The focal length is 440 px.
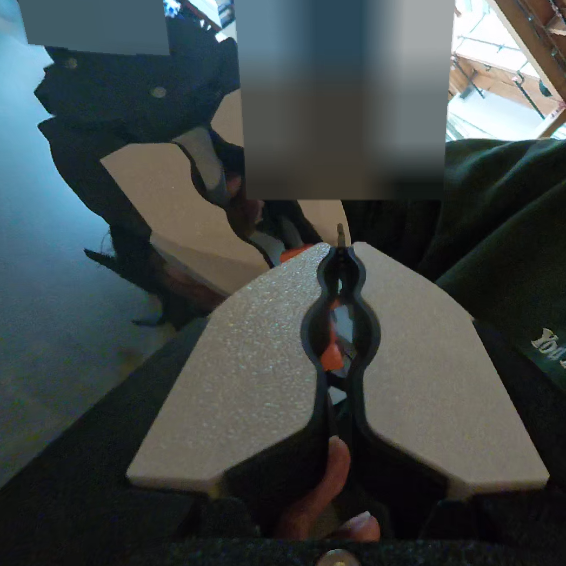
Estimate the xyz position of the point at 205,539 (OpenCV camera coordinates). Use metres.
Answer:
(-0.009, 0.031, 0.055)

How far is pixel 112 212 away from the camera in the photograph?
16.3cm

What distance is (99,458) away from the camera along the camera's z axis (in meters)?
0.07

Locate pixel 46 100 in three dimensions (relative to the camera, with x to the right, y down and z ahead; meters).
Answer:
(-0.091, -0.073, 0.189)

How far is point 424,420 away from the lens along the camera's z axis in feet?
0.23

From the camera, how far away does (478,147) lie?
0.39 metres

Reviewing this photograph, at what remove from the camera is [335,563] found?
0.05 metres

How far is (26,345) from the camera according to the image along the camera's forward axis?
0.800 ft

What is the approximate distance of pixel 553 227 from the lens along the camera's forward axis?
300 mm

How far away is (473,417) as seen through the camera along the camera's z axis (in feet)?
0.23

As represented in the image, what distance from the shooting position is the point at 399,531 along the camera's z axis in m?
0.25
